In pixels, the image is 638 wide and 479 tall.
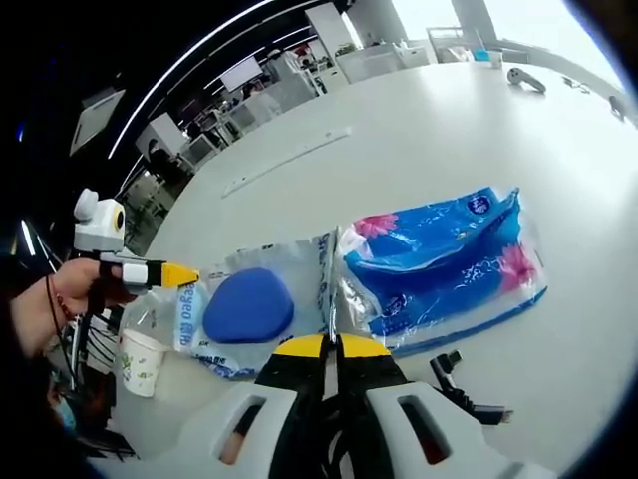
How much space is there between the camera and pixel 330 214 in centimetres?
22.4

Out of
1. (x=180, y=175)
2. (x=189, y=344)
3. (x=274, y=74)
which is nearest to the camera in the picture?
(x=189, y=344)

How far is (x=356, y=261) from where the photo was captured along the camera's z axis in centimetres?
13.1

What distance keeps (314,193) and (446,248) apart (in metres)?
0.186

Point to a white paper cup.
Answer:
[140,361]

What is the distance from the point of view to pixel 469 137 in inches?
8.28

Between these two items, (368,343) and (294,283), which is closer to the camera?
(368,343)

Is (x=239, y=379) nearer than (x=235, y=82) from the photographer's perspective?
Yes

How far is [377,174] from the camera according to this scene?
23.4 centimetres

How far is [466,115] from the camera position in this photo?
24.5cm

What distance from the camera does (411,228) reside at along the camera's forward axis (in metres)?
0.156

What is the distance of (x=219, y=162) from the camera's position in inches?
28.37

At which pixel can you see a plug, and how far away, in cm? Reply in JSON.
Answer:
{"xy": [461, 391], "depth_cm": 7.1}

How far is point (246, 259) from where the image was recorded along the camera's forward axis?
0.214 meters

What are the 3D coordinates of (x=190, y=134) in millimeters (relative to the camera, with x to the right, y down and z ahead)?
(-2049, -1614, 2314)

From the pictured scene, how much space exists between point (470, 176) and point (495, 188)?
32 mm

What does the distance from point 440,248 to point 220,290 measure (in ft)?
0.689

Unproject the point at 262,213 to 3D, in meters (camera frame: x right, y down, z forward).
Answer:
(-0.095, -0.043, 0.289)

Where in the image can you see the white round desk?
(558,141)

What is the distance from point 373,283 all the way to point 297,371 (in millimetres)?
75
